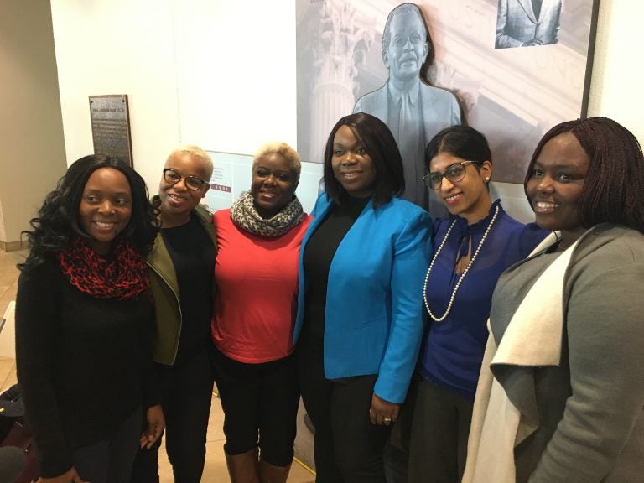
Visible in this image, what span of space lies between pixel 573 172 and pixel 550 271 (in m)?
0.21

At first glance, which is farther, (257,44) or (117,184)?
(257,44)

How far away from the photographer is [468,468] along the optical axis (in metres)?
1.27

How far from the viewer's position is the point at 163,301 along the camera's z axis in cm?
156

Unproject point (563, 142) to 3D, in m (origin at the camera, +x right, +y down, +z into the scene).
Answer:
(0.52, -0.21, 0.99)

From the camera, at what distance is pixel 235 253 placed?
5.56 feet

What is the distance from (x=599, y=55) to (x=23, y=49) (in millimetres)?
6963

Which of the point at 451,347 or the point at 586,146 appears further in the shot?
the point at 451,347

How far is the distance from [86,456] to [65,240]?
2.21 feet

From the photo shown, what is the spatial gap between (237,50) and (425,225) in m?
1.65

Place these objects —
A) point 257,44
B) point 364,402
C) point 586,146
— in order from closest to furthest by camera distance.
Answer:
point 586,146 < point 364,402 < point 257,44

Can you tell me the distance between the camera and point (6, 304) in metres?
4.61

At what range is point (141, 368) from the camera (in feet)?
4.91

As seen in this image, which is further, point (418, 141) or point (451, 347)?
point (418, 141)

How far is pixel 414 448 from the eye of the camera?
4.83 feet

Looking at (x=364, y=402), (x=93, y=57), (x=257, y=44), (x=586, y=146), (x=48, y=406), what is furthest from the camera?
(x=93, y=57)

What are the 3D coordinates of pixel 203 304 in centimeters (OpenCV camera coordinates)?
(-44, 23, 171)

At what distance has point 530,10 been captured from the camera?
1378mm

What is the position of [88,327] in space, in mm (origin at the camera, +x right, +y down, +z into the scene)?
(-653, 240, 1298)

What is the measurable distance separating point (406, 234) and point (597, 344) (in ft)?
2.36

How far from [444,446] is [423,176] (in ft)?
3.10

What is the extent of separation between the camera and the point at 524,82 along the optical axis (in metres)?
1.42

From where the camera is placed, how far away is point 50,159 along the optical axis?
21.3 feet
